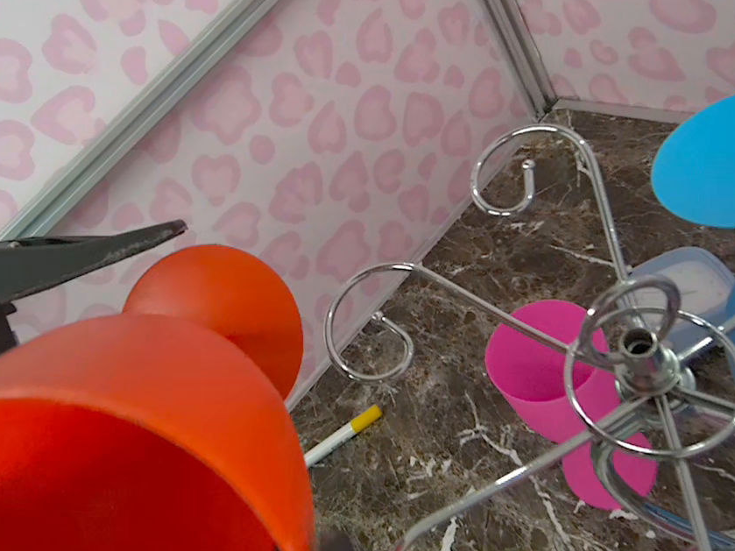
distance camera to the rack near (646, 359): 0.211 m.
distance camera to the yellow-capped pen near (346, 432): 0.701 m.
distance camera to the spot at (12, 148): 0.580 m.
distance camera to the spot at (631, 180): 0.723 m.
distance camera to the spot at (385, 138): 0.822 m.
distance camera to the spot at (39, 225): 0.587 m.
